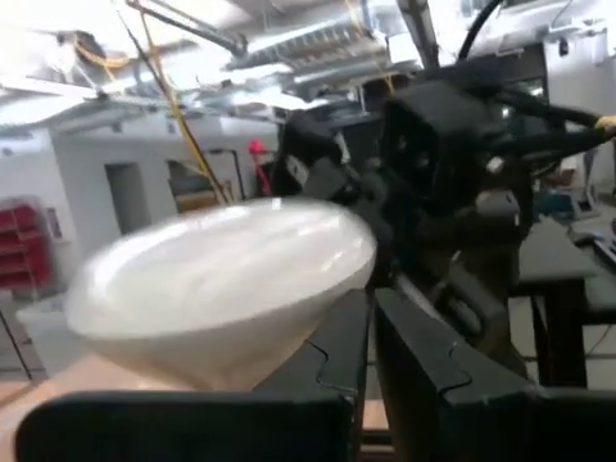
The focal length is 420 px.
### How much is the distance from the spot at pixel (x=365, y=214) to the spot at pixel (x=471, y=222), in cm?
6.5

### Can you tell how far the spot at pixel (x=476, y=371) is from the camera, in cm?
6.1

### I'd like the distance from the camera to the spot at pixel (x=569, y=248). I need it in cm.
107.1

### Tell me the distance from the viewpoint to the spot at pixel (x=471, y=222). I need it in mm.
238

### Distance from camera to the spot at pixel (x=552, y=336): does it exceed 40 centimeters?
Yes

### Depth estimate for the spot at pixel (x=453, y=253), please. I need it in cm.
24.2

